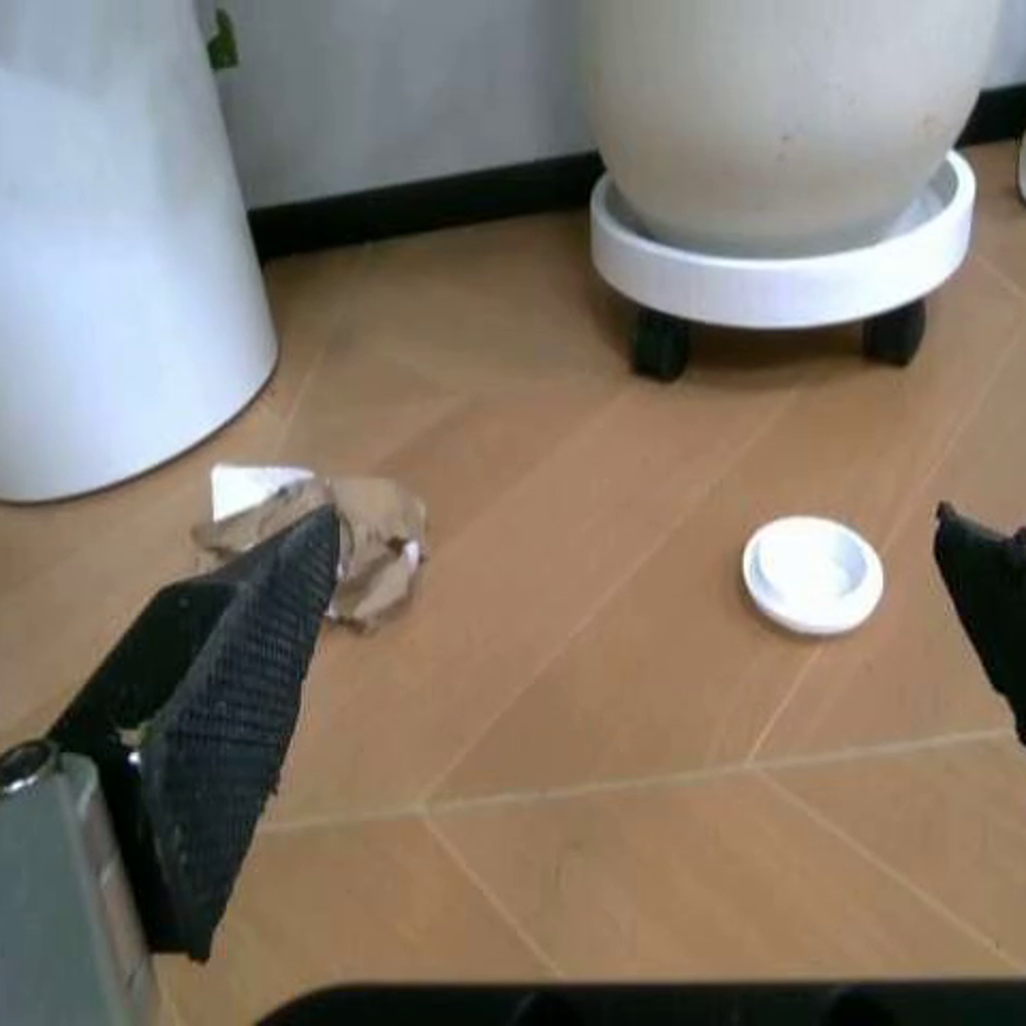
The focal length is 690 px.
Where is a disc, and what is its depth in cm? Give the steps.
Location: (813, 573)
Endpoints: (742, 576), (883, 576)
Size in the image = 883 - 742 = 141 px
True size ≈ 9.6 cm
Depth = focal length · true size / size in the image = 690 · 9.6 / 141 = 47.0 cm
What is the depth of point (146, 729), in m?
0.076
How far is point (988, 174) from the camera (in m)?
0.981
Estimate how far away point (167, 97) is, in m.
0.652
